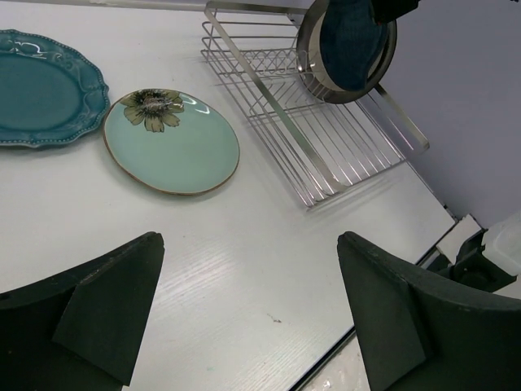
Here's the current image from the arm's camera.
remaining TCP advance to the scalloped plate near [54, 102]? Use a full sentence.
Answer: Looking down the gripper's axis, the fingertips are behind the scalloped plate near [54, 102] by 293 mm.
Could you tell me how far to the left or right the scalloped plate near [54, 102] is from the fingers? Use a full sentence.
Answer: Measured sideways from the fingers, the position of the scalloped plate near [54, 102] is 276 mm to the left.
